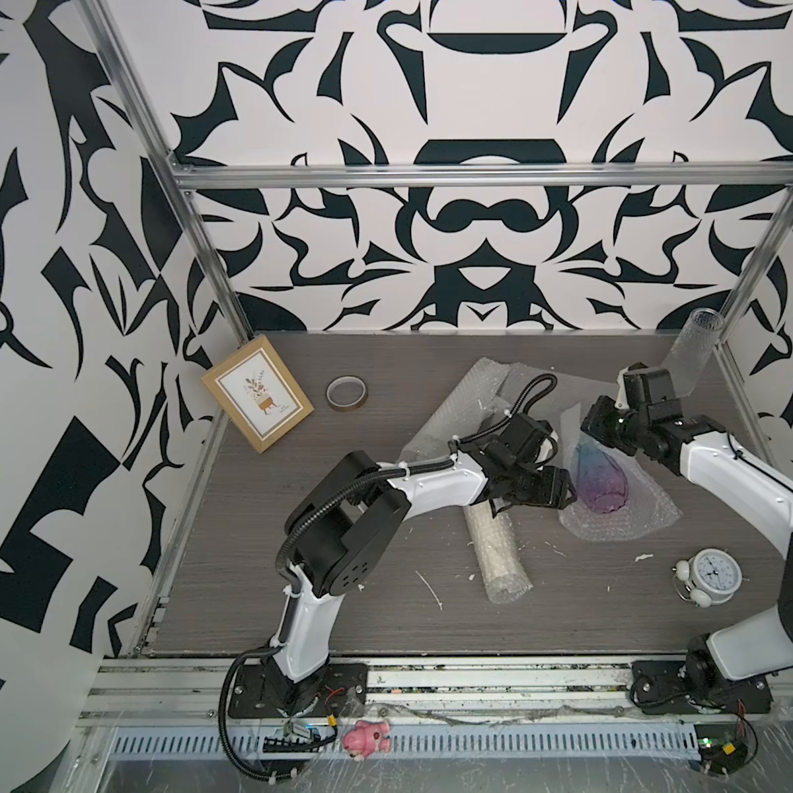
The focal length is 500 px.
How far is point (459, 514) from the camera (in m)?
0.917
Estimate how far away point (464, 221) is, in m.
1.042
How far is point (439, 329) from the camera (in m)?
1.260
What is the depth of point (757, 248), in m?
1.078
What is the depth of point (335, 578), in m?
0.497
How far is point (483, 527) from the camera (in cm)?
85.8
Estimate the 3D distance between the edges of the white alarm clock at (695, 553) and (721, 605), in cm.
8.7
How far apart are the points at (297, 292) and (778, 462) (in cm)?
112.9
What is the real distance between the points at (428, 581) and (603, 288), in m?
0.757
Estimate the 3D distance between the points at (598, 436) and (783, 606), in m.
0.358
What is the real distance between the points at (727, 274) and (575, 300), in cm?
34.1
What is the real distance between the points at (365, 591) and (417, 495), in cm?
38.5
